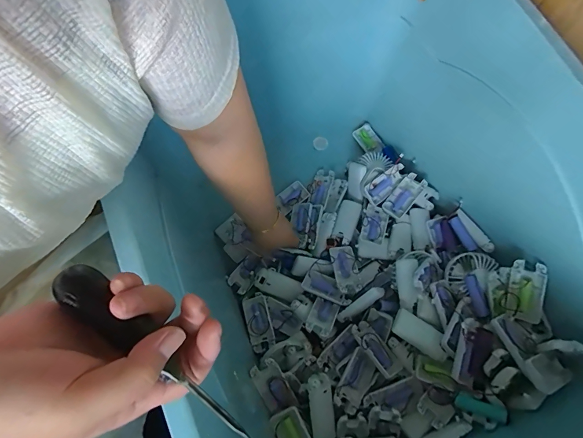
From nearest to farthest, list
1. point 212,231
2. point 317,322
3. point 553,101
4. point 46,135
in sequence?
point 46,135, point 553,101, point 317,322, point 212,231

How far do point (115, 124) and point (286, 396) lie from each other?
1.464 ft

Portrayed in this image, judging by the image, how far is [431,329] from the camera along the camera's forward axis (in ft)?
1.753

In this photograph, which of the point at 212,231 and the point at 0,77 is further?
the point at 212,231

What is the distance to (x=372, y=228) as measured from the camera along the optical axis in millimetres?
663

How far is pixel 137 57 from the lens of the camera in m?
0.232

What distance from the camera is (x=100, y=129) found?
0.789 ft

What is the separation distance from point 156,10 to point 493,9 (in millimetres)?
422

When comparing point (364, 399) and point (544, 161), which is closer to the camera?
point (544, 161)

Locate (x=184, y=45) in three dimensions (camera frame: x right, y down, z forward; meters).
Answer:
(-0.077, -0.124, 0.246)

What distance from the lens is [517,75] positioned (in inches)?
17.16

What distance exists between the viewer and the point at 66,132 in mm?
227

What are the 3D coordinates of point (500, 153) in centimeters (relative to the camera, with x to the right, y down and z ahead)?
(30.6, -9.6, 50.4)

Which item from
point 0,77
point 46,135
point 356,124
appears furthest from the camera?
point 356,124

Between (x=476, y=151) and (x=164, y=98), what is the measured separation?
0.476 meters

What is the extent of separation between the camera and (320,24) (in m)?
0.637

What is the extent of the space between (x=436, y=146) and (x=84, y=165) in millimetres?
570

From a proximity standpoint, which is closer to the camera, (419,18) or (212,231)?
(419,18)

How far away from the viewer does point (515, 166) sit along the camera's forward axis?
485 mm

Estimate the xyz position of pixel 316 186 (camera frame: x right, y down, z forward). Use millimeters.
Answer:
(55, -71, 753)

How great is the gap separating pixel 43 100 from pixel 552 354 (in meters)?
0.639

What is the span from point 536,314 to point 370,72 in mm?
503

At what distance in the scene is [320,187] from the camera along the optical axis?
0.750m
